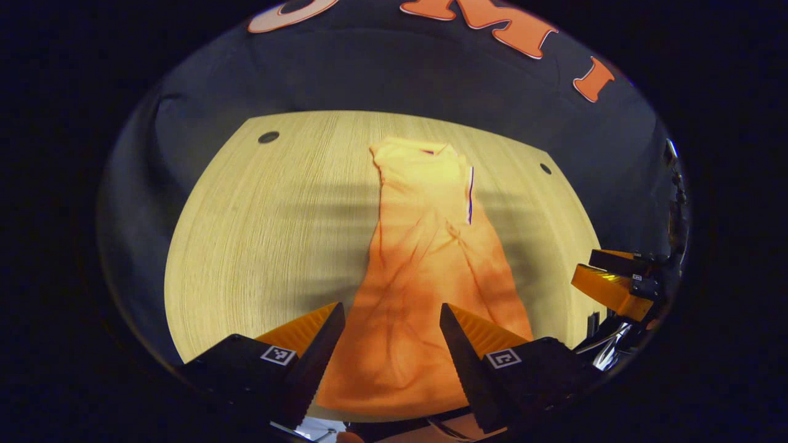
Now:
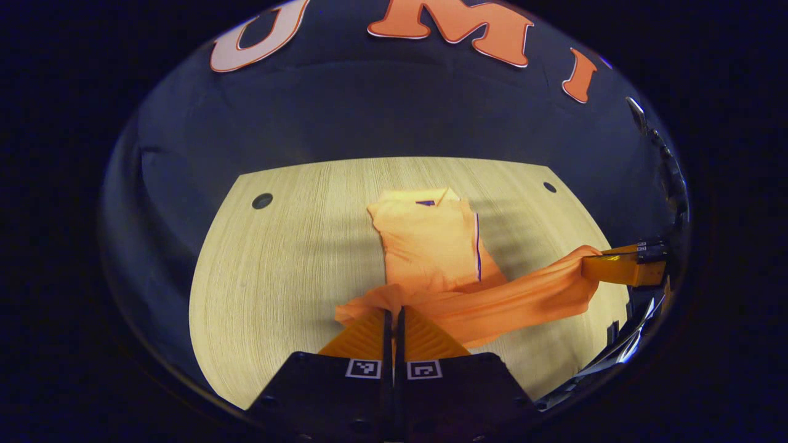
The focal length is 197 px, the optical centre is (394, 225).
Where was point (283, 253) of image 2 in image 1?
[281, 179]
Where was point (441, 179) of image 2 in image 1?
[442, 138]
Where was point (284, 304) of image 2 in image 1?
[272, 222]
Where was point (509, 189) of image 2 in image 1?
[505, 160]
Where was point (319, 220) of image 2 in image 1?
[322, 155]
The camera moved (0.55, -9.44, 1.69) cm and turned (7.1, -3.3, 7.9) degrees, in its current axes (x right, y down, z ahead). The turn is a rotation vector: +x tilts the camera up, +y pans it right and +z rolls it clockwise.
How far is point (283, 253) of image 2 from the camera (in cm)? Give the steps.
In image 1: (281, 179)
Lens distortion: too large to triangulate
Depth ≈ 34.7 cm
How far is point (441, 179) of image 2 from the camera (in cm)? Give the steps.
In image 1: (442, 138)
Lens distortion: too large to triangulate
Depth ≈ 51.2 cm
